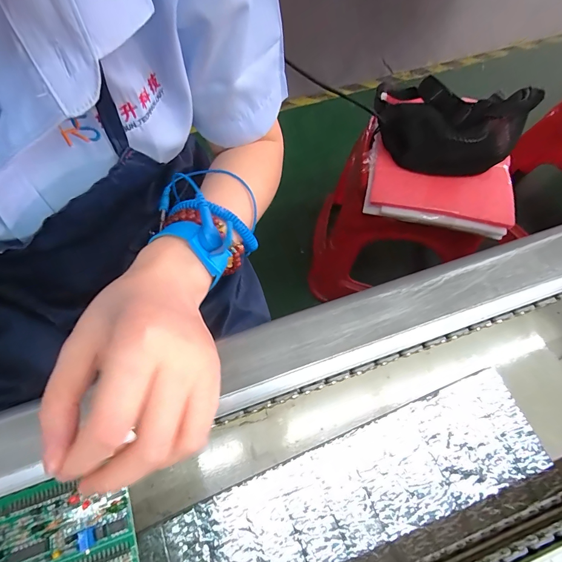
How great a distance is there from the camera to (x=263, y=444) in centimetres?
30.9

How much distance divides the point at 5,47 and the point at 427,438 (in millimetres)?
383

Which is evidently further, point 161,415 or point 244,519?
point 244,519

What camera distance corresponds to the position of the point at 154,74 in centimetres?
23.1

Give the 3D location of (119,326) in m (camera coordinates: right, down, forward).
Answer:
(-0.071, 0.020, 0.150)

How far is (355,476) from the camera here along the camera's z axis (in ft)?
0.955

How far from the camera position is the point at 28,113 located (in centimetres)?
16.1

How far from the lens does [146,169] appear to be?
0.270 m

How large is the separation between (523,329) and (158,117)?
40.3 centimetres

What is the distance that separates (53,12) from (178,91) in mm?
109

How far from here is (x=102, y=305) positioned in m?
0.174

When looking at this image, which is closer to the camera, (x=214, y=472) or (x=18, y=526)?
(x=18, y=526)

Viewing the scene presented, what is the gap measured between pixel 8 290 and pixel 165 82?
30.1 cm

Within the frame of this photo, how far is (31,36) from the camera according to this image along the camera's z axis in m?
0.144

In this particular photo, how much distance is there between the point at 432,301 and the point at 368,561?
0.212 meters

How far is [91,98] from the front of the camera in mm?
158

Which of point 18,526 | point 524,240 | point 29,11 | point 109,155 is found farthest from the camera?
point 524,240

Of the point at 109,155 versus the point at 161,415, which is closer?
the point at 161,415

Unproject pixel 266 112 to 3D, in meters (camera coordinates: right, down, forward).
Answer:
(-0.013, -0.148, 0.298)

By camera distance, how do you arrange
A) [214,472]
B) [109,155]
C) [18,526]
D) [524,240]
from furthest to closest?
1. [214,472]
2. [524,240]
3. [109,155]
4. [18,526]

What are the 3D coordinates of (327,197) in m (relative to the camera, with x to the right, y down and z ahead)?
(0.146, -0.261, 1.057)

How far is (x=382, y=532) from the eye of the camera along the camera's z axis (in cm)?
27.7

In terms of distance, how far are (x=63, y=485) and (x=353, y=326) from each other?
0.666 ft
